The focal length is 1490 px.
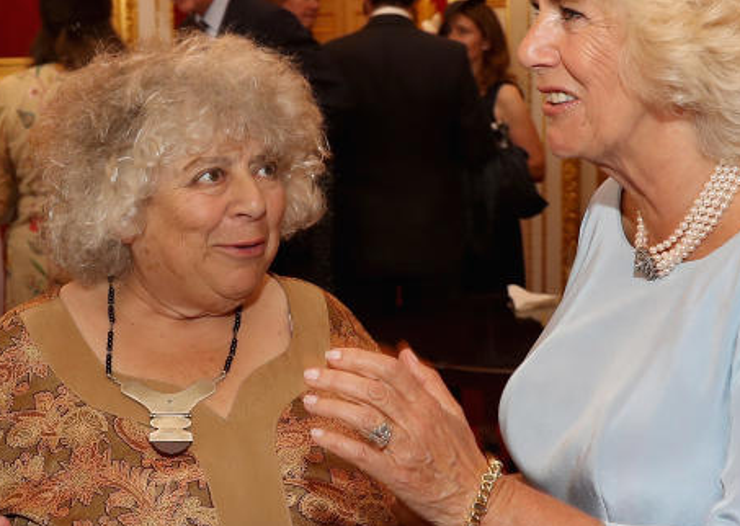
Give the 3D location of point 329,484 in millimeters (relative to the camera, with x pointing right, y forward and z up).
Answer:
(-57, 2045, -301)

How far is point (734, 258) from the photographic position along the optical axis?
1.66 m

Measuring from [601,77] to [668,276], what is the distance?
9.6 inches

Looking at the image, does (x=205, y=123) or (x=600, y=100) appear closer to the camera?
(x=600, y=100)

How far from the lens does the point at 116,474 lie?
6.56 ft

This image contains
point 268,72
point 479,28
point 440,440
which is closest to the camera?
point 440,440

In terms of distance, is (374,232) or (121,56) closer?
(121,56)

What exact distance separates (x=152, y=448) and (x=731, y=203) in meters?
0.83

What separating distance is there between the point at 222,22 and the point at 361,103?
0.61 meters

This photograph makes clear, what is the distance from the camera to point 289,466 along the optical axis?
80.2 inches

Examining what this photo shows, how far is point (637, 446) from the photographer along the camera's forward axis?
168 cm

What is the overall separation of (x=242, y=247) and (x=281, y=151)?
218mm

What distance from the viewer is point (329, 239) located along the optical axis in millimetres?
5155

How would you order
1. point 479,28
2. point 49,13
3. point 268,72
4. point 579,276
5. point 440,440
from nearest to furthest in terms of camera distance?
point 440,440 → point 579,276 → point 268,72 → point 49,13 → point 479,28

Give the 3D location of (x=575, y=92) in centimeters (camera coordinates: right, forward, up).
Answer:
(24, 179, 20)

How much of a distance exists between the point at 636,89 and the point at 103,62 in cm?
102

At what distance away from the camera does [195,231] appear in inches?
87.1

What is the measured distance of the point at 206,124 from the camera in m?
2.27

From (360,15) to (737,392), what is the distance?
46.3 feet

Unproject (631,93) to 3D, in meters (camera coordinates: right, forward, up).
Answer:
(0.30, 1.74, 0.19)

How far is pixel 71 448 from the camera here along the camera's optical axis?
2.02m

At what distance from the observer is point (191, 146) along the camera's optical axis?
2.27 m
